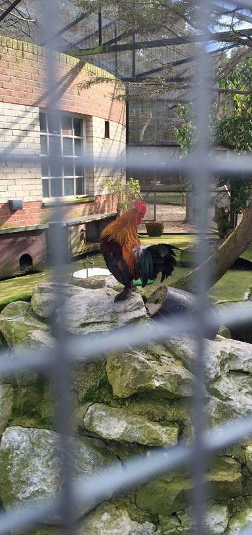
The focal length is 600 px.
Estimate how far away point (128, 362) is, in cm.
287.6
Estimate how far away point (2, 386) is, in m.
3.049
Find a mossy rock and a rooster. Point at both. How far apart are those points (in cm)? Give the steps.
Mossy rock: pixel (128, 426), depth ~ 276.3 cm
Rooster: pixel (133, 252), depth ~ 322.3 cm
Difference across the image ~ 81.6 cm
Depth difference = 322.3 - 276.3 = 46.0 cm
Total distance = sqrt(difference across the image**2 + depth difference**2) = sqrt(81.6**2 + 46.0**2) = 93.7 cm
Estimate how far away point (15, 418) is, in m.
2.913
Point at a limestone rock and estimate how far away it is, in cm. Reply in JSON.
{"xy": [183, 484], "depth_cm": 268.1}
